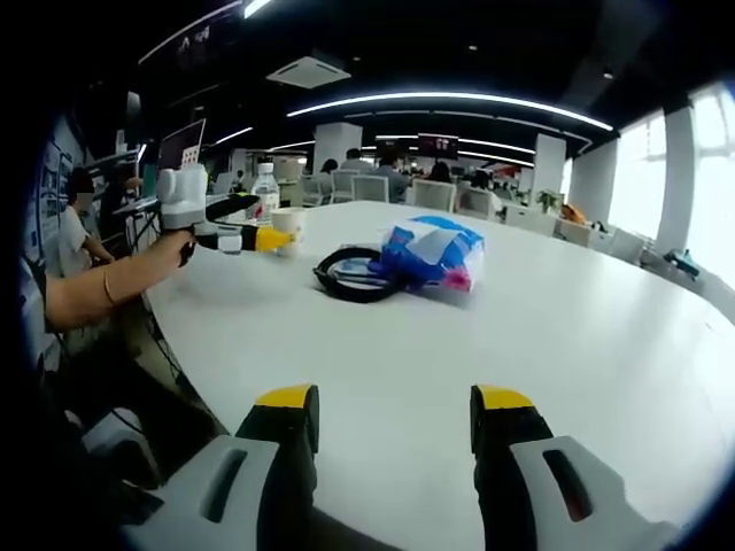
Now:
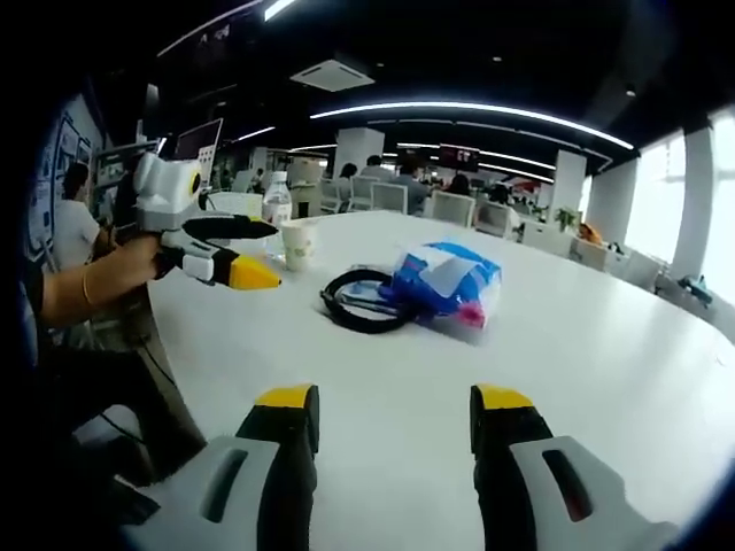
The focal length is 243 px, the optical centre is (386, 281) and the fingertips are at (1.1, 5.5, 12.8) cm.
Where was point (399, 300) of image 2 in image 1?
[389, 273]
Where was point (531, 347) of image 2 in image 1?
[517, 317]
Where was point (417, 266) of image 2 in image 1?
[404, 239]
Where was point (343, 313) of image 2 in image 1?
[337, 286]
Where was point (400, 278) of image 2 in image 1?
[388, 251]
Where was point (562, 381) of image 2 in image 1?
[549, 354]
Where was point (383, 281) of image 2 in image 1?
[371, 258]
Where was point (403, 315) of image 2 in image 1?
[393, 285]
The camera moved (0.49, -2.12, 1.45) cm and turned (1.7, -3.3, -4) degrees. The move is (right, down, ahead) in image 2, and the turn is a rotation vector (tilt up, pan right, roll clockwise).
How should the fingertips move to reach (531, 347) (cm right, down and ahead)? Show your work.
In image 1: (517, 317)
Lens distortion: too large to triangulate
Depth by eye ≈ 25.2 cm
Right of the camera ≈ 17.8 cm
Down from the camera ≈ 8.2 cm
Offset = (right, down, depth) - fingertips = (17.8, 8.2, 25.2) - (1.1, 5.5, 12.8) = (16.7, 2.7, 12.4) cm
Between the fingers? no
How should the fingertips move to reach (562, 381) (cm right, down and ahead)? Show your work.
In image 1: (549, 354)
Lens distortion: too large to triangulate
Depth by eye ≈ 19.2 cm
Right of the camera ≈ 18.8 cm
Down from the camera ≈ 10.8 cm
Offset = (right, down, depth) - fingertips = (18.8, 10.8, 19.2) - (1.1, 5.5, 12.8) = (17.7, 5.3, 6.4) cm
Between the fingers? no
